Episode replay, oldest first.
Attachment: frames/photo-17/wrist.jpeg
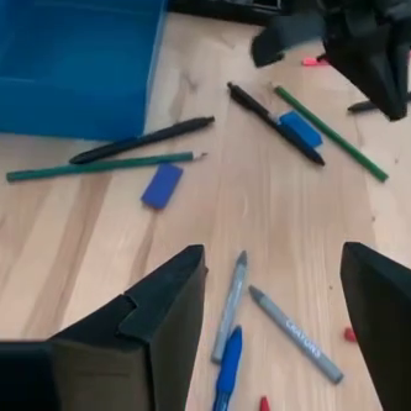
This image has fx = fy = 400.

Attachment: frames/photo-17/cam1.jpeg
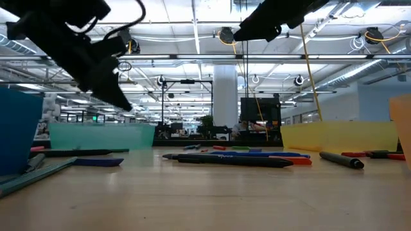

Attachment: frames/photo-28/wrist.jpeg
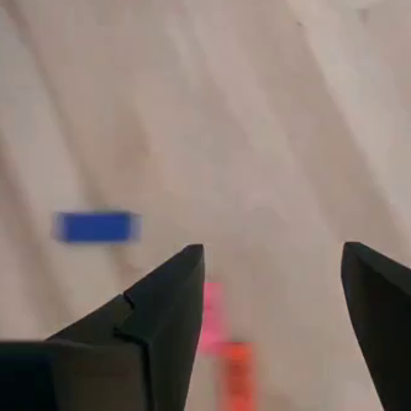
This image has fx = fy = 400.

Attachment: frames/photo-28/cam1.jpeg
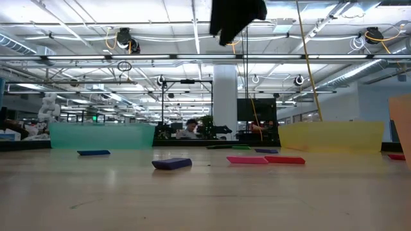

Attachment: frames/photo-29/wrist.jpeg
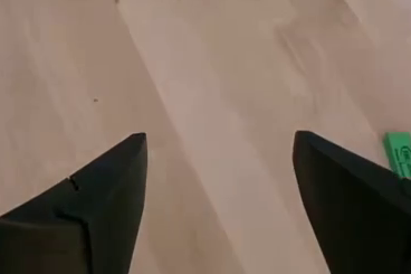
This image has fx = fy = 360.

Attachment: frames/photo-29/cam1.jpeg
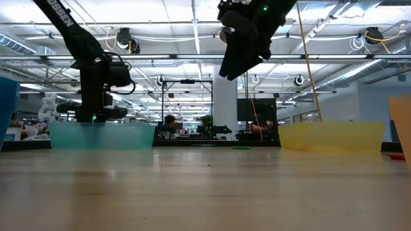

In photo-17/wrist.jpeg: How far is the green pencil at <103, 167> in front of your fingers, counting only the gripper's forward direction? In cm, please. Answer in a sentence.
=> Measured along the approach axis, the fingertips are short of the green pencil at <103, 167> by 24.3 centimetres.
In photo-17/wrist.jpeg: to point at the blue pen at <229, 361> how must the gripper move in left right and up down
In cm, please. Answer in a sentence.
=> You point straight at the blue pen at <229, 361> after moving 1.4 centimetres to the left and 14.0 centimetres down.
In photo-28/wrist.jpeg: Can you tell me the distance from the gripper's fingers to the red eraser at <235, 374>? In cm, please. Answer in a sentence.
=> The distance from the fingertips to the red eraser at <235, 374> is 19.3 centimetres.
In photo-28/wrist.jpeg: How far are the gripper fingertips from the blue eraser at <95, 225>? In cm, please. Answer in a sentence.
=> The distance separating the blue eraser at <95, 225> from the fingertips is 19.9 centimetres.
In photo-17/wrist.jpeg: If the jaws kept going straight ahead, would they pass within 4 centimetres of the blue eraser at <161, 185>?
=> No.
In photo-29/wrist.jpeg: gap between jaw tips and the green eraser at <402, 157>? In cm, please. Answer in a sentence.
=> The gap between the jaw tips and the green eraser at <402, 157> is about 22.4 centimetres.
